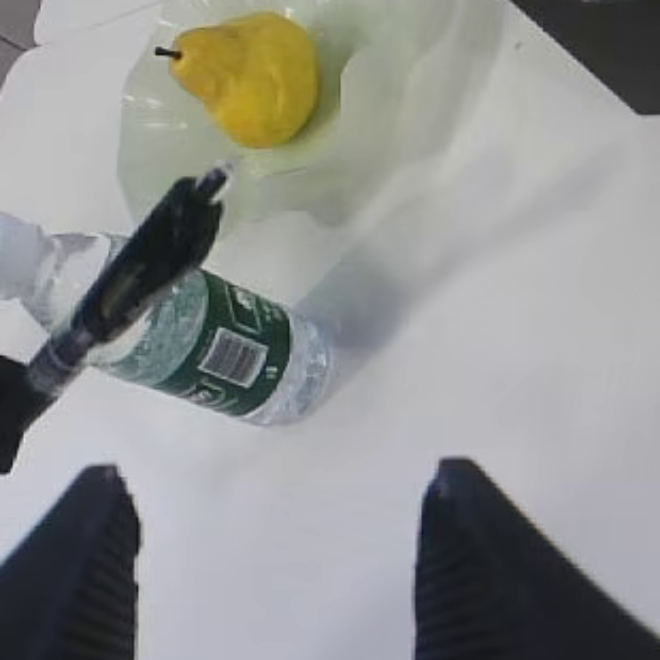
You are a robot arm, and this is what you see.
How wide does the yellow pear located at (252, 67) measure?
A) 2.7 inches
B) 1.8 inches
A)
